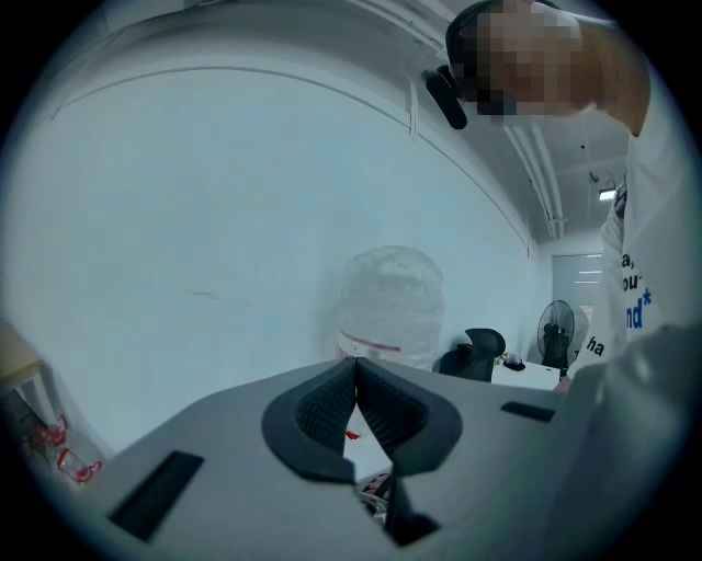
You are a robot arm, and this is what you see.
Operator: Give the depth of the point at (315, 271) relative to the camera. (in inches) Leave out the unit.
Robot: 19.1
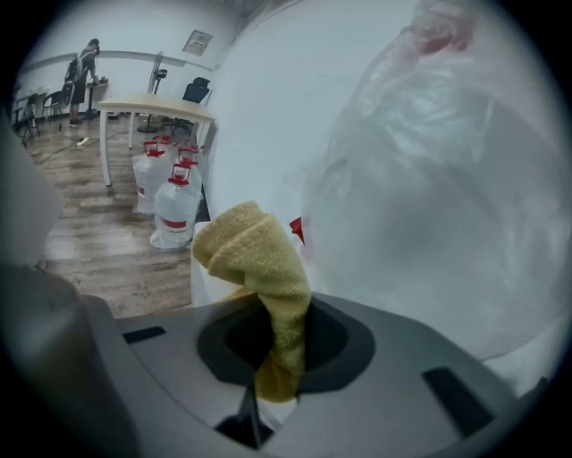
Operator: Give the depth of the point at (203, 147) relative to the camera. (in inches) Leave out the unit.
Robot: 37.0
